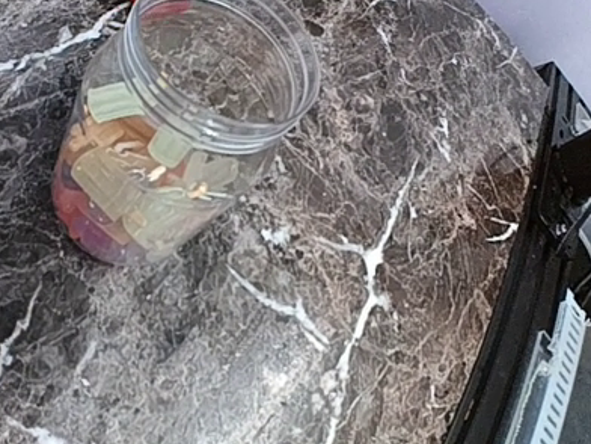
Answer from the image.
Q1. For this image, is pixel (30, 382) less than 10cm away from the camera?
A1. Nope.

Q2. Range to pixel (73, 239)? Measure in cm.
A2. ~21.6cm.

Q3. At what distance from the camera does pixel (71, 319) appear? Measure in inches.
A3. ~8.4in.

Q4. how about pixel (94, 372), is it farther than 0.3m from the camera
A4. Nope.

